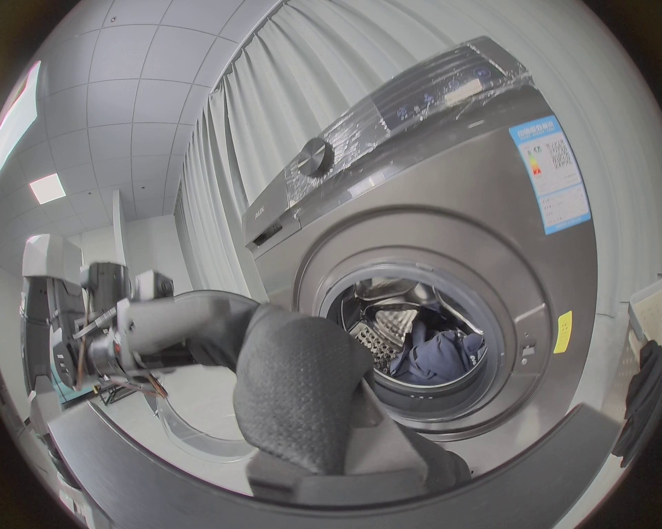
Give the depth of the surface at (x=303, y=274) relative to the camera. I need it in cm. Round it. The camera is 35 centimetres from the surface at (x=303, y=274).
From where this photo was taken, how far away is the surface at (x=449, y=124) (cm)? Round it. Its depth is about 14 centimetres.
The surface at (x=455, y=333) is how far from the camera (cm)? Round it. It's 38 centimetres away.
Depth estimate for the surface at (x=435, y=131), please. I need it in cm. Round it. Somewhere near 15 centimetres.
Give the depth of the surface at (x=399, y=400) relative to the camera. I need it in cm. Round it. 31 centimetres.
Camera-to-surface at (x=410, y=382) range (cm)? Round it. Depth: 35 centimetres.
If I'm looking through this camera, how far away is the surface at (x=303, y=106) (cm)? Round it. Around 84 centimetres.
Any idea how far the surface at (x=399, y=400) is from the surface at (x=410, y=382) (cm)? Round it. It's about 6 centimetres.
